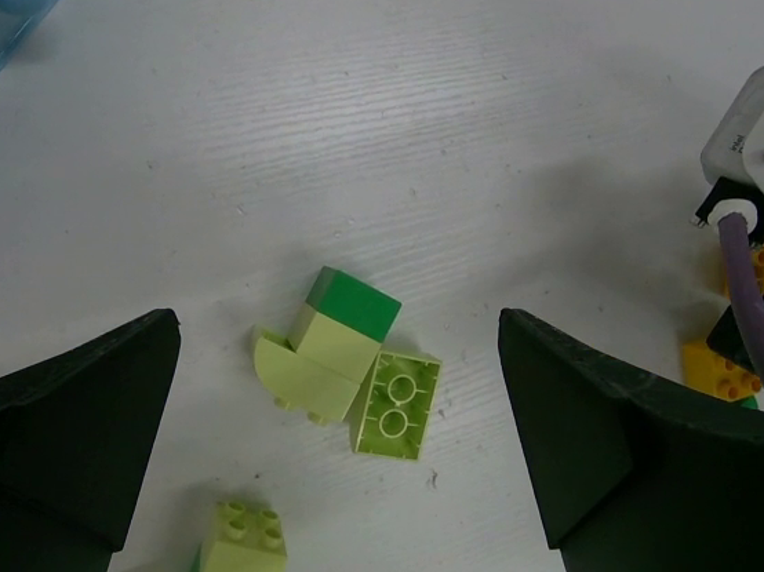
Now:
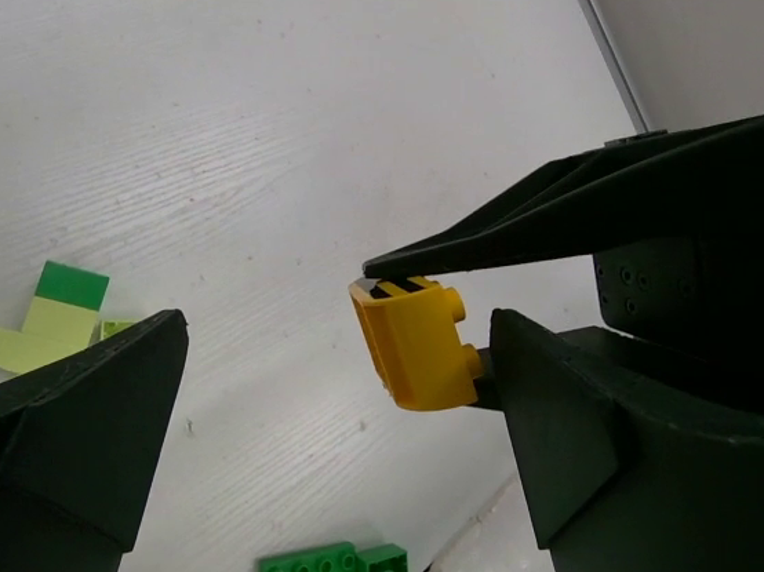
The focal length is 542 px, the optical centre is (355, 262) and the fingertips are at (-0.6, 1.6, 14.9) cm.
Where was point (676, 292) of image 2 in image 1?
out of view
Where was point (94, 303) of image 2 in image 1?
[378, 333]
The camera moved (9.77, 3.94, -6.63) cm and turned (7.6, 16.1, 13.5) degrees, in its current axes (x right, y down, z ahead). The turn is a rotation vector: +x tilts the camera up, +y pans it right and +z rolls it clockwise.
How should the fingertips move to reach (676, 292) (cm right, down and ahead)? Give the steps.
Match in image 1: out of view, so can't triangulate
Depth by eye: about 14.8 cm
Right of the camera = (x - centre x) * depth / focal length = (676 - 355) * 14.8 / 542 = 8.8 cm
Down from the camera = (y - centre y) * depth / focal length = (292 - 262) * 14.8 / 542 = 0.8 cm
From the fingertips = (right, down, depth) - fingertips = (8.8, 0.8, 14.8) - (-0.6, 1.6, 14.9) = (9.4, -0.8, -0.1) cm
If I closed now, would that point be between the fingertips? no
